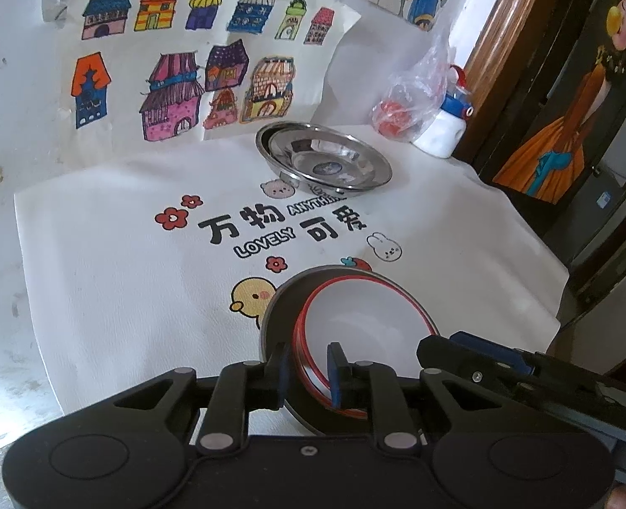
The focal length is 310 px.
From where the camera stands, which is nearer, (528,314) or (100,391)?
(100,391)

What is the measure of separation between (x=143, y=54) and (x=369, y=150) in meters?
0.319

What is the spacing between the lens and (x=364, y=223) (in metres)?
0.358

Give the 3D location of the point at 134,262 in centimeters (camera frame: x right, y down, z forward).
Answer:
(-14.6, 0.5, 22.9)

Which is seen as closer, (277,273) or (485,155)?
(277,273)

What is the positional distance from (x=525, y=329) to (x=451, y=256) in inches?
5.45

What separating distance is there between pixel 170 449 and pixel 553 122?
3.904 ft

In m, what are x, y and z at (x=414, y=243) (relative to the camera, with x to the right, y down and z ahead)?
(0.121, -0.014, 0.363)

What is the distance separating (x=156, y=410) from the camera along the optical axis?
0.208 feet

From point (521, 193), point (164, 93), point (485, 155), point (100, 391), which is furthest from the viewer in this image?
point (521, 193)

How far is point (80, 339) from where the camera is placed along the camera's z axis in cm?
17.0

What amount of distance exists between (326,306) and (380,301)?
0.040m

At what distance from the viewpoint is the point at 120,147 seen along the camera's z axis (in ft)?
0.993

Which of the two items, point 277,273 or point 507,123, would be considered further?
point 507,123

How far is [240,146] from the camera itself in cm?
39.5

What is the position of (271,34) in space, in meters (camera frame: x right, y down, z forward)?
(-0.052, -0.285, 0.330)

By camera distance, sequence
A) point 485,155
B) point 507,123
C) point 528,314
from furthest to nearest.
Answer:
point 485,155 > point 507,123 > point 528,314

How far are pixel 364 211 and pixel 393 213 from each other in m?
0.045

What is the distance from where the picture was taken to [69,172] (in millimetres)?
268

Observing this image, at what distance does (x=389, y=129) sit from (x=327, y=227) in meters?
0.335

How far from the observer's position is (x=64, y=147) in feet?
0.807

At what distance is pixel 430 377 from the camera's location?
0.087 metres

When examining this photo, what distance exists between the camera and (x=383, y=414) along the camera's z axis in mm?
67
